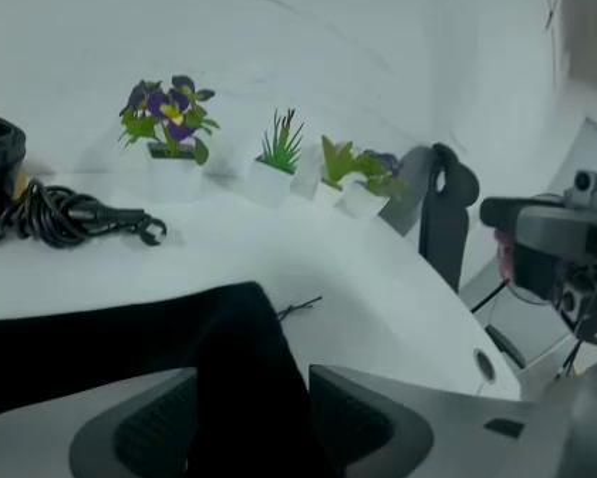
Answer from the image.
the thin drawstring at (294,307) range from camera - 21.7 centimetres
est. distance the surface at (309,158) to the thin drawstring at (294,307) - 34.7 centimetres
measured depth of the surface at (309,158) - 46.1 centimetres
